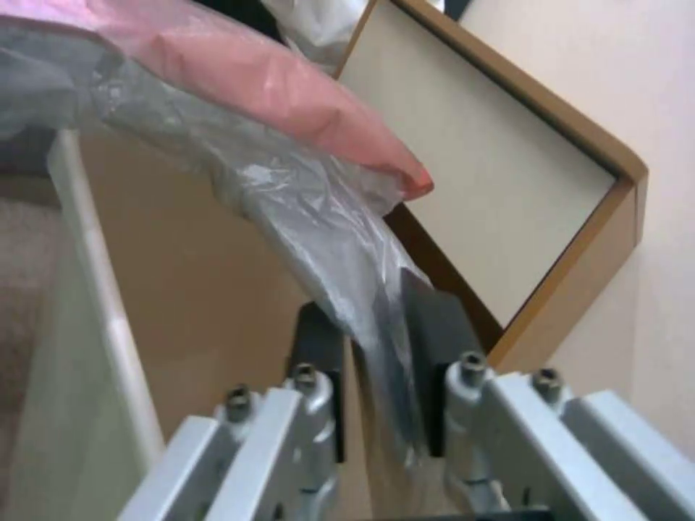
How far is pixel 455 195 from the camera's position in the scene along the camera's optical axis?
0.419m

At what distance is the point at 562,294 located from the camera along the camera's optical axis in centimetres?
38.7

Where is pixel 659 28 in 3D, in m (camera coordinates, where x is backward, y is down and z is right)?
(-0.570, -0.289, 0.507)

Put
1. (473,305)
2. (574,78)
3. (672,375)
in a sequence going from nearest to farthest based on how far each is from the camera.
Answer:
(473,305), (672,375), (574,78)

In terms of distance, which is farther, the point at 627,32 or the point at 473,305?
the point at 627,32

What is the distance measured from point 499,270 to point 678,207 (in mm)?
384

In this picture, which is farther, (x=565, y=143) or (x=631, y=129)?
(x=631, y=129)

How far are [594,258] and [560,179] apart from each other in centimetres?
9.8

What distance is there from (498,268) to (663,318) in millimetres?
361

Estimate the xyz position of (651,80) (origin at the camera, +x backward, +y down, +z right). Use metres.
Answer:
(-0.571, -0.226, 0.495)

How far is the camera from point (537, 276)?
0.358 meters

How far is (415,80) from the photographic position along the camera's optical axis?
0.463m

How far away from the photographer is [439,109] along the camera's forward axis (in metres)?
0.437

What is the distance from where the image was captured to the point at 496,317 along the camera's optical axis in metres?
0.381

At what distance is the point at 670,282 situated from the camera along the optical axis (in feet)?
1.758

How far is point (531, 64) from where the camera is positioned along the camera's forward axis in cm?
69.2

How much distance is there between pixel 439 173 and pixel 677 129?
16.65 inches

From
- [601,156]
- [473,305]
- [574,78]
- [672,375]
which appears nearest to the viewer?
[601,156]

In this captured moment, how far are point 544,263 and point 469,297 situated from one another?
82 millimetres

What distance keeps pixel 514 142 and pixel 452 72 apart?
10.6 centimetres

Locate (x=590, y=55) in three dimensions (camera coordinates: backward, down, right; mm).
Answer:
(-630, -284, 437)

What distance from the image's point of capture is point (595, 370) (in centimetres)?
58.6
